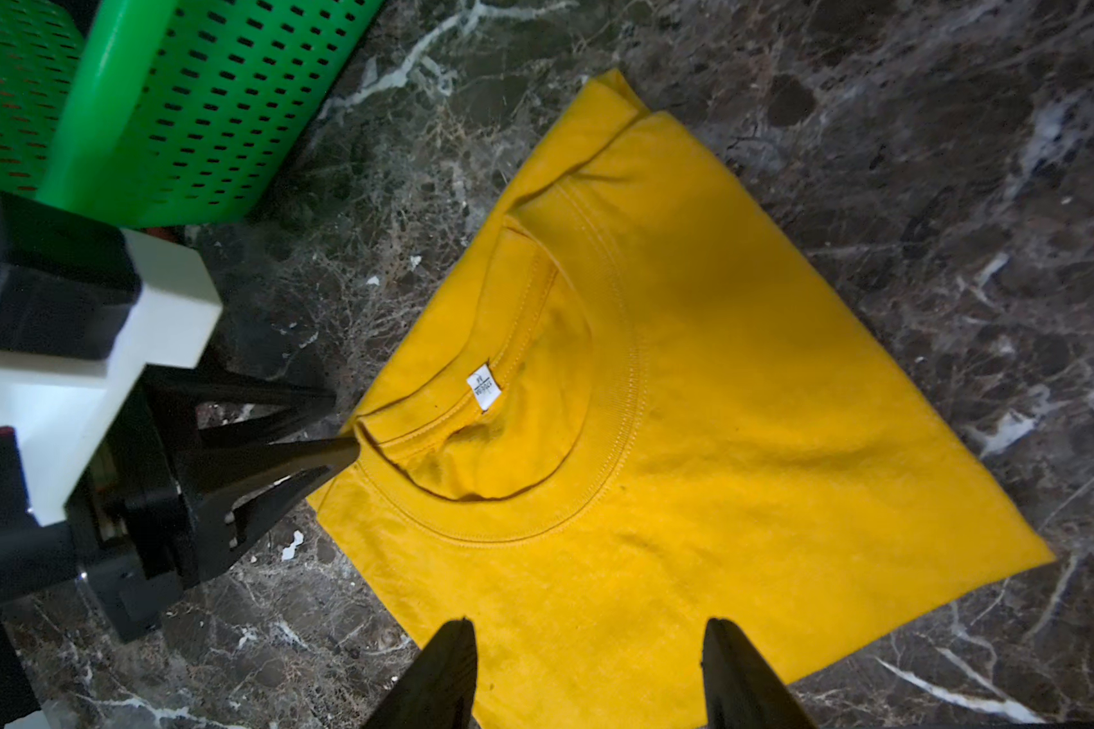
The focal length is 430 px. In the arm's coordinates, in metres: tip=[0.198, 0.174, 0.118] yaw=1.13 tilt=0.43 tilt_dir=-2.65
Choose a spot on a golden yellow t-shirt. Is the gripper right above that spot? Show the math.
Golden yellow t-shirt: pixel (706, 461)
Going straight down, the gripper lands at: (664, 467)
Error right in the picture ≈ 0.017 m
Error up in the picture ≈ 0.005 m
Picture right, in the arm's axes = (cos(yaw), sin(yaw)) = (cos(1.13), sin(1.13)) = (0.427, 0.904)
Picture up, in the arm's axes = (-sin(yaw), cos(yaw)) = (-0.904, 0.427)
Move = error right × picture right + error up × picture up = 0.017 × (0.427, 0.904) + 0.005 × (-0.904, 0.427) = (0.003, 0.018) m
Target = tip + move = (0.198, 0.174) + (0.003, 0.018) = (0.201, 0.192) m
Length of the move = √(0.003² + 0.018²) = 0.018 m
Lined up (within 0.02 m)? 0.018 < 0.02, so yes
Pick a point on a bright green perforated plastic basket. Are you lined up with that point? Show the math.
Bright green perforated plastic basket: pixel (200, 80)
Going straight down, the gripper lands at: (664, 467)
Error right in the picture ≈ -0.177 m
Error up in the picture ≈ 0.142 m
Picture right, in the arm's axes = (cos(yaw), sin(yaw)) = (cos(1.13), sin(1.13)) = (0.427, 0.904)
Picture up, in the arm's axes = (-sin(yaw), cos(yaw)) = (-0.904, 0.427)
Move = error right × picture right + error up × picture up = -0.177 × (0.427, 0.904) + 0.142 × (-0.904, 0.427) = (-0.204, -0.099) m
Target = tip + move = (0.198, 0.174) + (-0.204, -0.099) = (-0.006, 0.075) m
Length of the move = √((-0.204)² + (-0.099)²) = 0.227 m
Lined up (within 0.02 m)? 0.227 ≥ 0.02, so no
